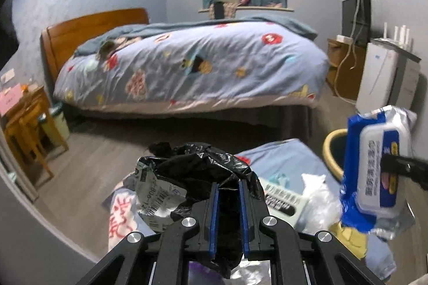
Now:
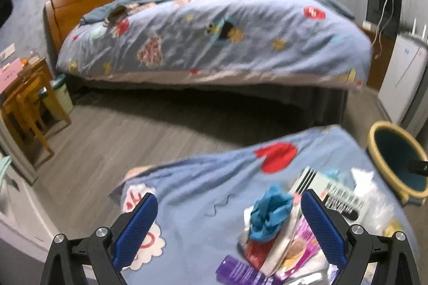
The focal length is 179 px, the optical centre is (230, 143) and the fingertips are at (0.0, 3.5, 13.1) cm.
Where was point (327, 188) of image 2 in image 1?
[266, 189]
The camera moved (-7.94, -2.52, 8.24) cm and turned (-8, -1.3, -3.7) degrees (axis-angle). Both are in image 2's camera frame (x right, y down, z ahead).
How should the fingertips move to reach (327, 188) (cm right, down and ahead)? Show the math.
In image 1: (266, 189)
Lens distortion: too large to triangulate
Depth by eye ≈ 24.0 cm
Right of the camera ≈ 14.9 cm
Down from the camera ≈ 7.0 cm
Offset = (right, down, depth) - fingertips = (14.9, 7.0, 24.0) - (0.0, 3.5, 13.1) = (14.9, 3.5, 10.9) cm
Between the fingers? no
